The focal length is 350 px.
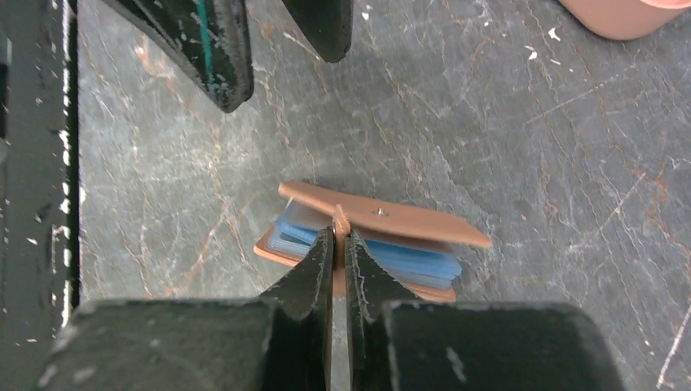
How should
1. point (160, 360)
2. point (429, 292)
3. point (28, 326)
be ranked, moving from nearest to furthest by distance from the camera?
point (160, 360) < point (429, 292) < point (28, 326)

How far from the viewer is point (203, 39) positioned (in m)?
0.092

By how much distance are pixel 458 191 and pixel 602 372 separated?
0.730 feet

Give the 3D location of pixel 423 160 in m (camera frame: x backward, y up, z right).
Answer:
(-0.247, 0.026, 0.056)

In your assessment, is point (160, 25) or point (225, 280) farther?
point (225, 280)

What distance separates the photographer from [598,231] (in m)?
0.244

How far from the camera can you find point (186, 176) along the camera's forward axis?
0.239m

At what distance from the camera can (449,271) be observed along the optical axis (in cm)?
16.7

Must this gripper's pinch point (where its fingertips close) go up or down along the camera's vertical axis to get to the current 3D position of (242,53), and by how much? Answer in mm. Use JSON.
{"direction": "up", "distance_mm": 55}

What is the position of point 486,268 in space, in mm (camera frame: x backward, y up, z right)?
(-237, -48, 97)

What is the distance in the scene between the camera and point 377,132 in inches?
9.78

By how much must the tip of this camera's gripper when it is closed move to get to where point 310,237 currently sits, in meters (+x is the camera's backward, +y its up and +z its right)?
(-0.022, -0.003, -0.015)

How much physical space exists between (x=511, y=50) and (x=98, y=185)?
310mm

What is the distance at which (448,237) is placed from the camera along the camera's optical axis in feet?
0.555

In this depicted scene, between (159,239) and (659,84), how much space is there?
37.7 cm

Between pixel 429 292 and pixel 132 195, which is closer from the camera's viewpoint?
pixel 429 292

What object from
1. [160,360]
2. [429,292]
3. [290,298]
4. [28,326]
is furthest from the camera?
[28,326]

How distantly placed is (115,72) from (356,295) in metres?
0.260

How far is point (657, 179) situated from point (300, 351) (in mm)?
310

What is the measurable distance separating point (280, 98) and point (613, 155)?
0.796 ft

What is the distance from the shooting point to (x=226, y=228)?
0.770 feet

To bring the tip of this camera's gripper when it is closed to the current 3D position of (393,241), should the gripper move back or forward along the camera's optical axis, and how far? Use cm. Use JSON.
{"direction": "forward", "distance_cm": 2.0}

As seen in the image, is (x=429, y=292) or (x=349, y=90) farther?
(x=349, y=90)

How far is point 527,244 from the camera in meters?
0.241

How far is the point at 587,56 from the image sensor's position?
0.263m

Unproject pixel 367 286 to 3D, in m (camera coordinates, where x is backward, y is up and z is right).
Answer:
(-0.086, -0.022, 0.006)

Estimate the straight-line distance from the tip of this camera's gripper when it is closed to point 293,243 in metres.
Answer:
0.033
